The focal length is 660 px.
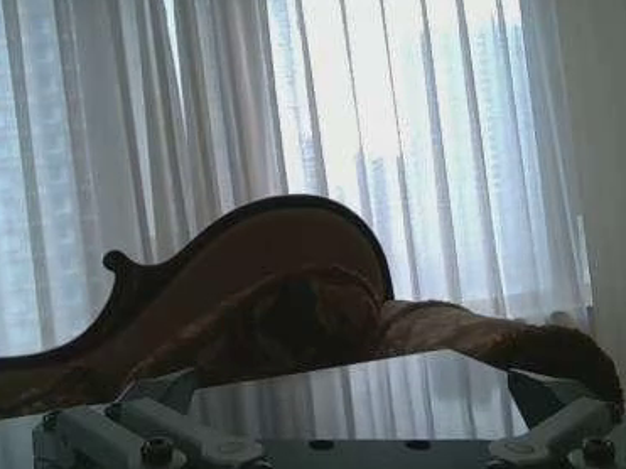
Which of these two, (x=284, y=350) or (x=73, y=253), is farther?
(x=73, y=253)

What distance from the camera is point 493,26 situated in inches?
110.95

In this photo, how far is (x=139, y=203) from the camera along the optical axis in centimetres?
249.1

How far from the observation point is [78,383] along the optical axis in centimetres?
167.8

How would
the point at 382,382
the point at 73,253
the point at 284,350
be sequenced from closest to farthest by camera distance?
the point at 382,382
the point at 284,350
the point at 73,253

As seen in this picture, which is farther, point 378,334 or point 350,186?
point 350,186

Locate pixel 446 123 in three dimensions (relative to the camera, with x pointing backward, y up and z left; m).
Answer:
(-2.762, 0.464, -0.561)

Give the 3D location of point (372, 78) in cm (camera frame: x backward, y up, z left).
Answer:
(-270.7, 64.1, -24.4)

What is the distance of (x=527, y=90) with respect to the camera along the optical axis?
2841 mm

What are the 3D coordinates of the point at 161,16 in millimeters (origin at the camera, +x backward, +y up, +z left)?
(-2536, 841, 583)

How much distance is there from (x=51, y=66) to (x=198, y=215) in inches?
30.12

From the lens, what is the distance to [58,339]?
2.407 metres

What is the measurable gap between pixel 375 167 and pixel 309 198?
74.8 cm

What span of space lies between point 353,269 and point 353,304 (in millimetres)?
238

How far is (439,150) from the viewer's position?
2752 mm

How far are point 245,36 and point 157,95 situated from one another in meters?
0.423

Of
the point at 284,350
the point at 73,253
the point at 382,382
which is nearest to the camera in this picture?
the point at 382,382

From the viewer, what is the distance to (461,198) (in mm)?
2762

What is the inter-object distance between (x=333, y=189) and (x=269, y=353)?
110.4 cm

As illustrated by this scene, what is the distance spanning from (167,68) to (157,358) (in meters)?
1.285

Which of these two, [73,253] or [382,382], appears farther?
[73,253]

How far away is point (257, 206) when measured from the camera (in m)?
1.966

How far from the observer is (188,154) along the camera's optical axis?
8.305ft
